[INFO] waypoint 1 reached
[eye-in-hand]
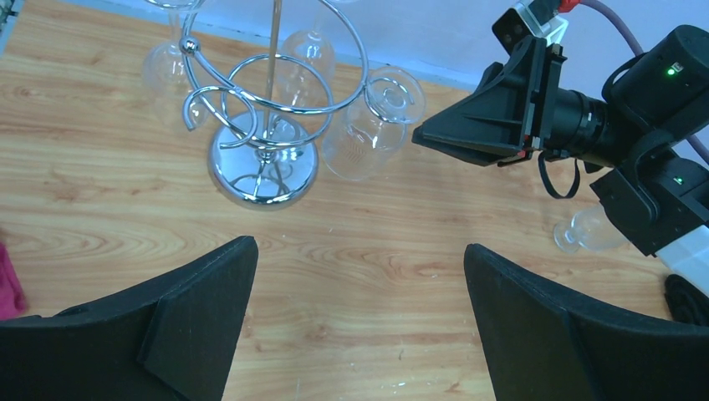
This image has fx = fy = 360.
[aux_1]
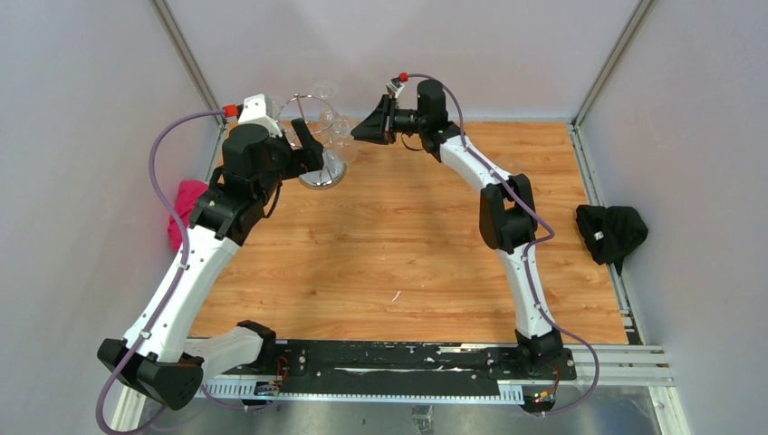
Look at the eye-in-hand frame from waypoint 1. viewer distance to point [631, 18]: 22.4 in
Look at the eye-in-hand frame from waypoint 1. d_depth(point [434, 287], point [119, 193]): 3.4 in
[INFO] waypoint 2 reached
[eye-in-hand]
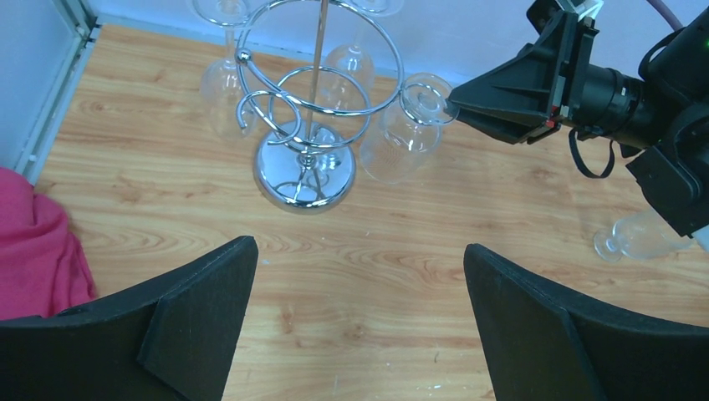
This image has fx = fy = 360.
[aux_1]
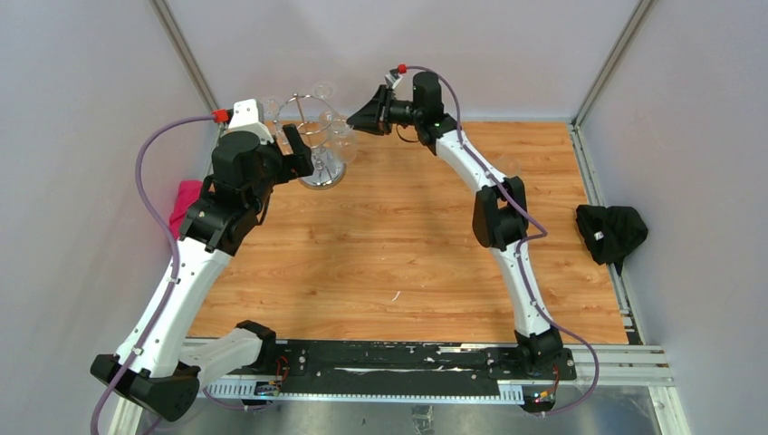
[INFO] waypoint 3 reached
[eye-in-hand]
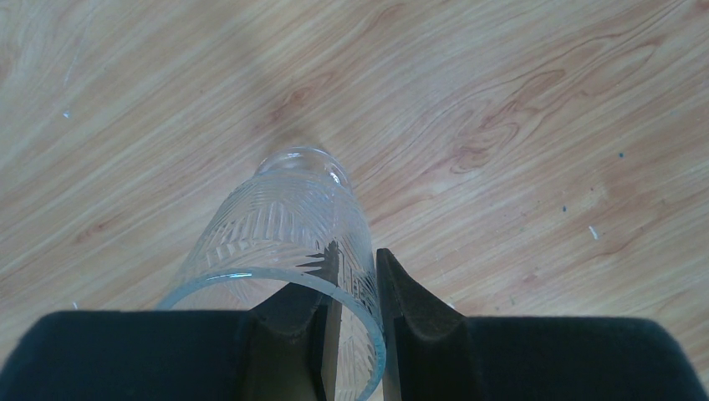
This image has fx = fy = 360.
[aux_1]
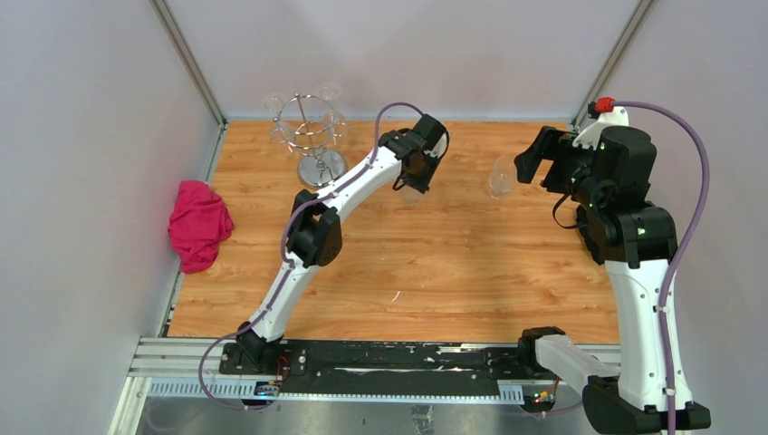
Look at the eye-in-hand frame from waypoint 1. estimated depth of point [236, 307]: 5.0 in
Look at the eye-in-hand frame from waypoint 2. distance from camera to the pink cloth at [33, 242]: 14.8 in
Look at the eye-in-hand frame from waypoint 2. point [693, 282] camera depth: 24.5 in
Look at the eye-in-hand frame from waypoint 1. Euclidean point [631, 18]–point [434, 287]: 20.9 in
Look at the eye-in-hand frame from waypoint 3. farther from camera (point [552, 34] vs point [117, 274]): Point [117, 274]
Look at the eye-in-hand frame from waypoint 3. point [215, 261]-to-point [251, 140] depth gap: 4.4 in
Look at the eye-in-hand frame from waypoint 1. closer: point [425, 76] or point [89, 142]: Point [89, 142]
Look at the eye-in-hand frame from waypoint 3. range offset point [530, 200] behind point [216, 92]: 1.2 in
